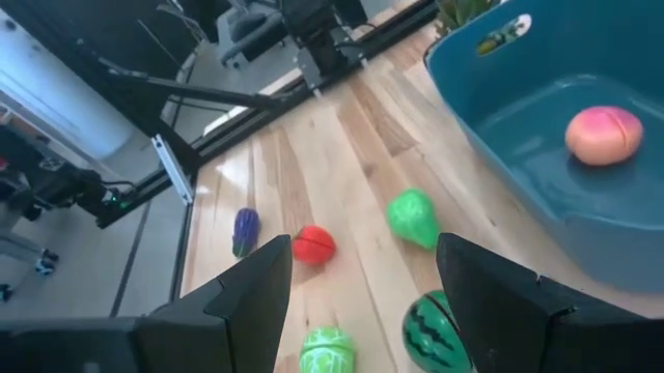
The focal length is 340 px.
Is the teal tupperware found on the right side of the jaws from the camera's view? Yes.
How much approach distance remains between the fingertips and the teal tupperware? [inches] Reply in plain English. Looks like 11.3 inches.
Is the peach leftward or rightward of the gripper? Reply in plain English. The answer is right.
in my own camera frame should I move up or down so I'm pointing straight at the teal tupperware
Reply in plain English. The gripper should go up.
